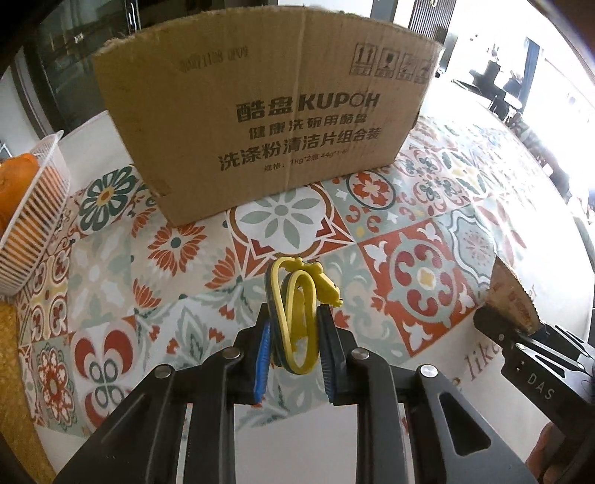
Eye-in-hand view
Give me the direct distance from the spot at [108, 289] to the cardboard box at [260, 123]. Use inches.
About 7.0 inches.

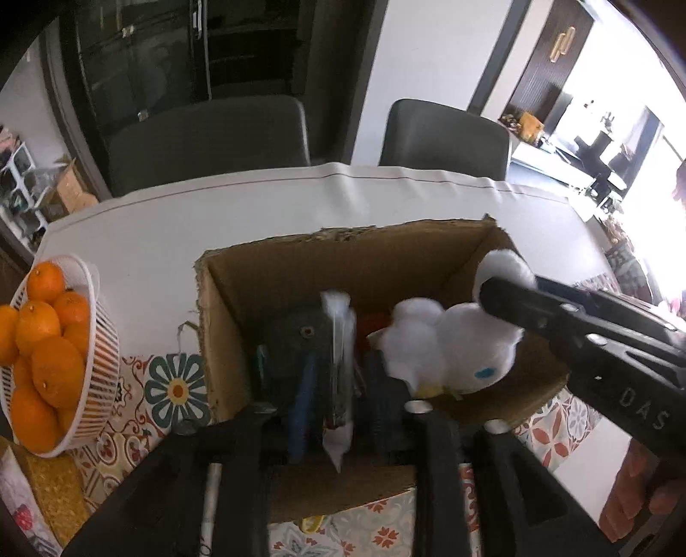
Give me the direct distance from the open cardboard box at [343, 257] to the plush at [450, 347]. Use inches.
About 3.5 inches.

